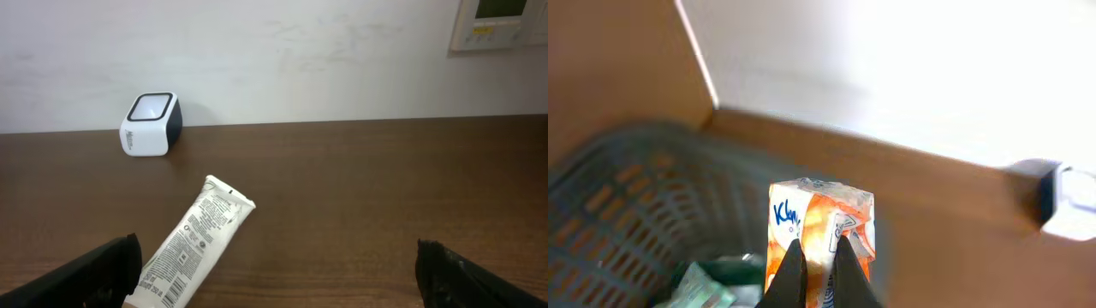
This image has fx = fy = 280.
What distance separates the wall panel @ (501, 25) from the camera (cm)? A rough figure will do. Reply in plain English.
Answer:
Roughly 52 cm from the viewpoint.
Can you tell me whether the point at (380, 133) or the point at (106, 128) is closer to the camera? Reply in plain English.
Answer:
The point at (380, 133) is nearer.
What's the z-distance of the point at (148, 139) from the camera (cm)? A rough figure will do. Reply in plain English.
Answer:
Roughly 51 cm.
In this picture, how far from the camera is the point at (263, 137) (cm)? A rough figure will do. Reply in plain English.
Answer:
Its depth is about 57 cm.
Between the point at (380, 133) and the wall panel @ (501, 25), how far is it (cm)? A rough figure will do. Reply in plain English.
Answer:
The distance is about 30 cm.
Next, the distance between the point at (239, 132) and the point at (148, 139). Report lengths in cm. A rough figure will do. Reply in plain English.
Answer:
Roughly 18 cm in a straight line.
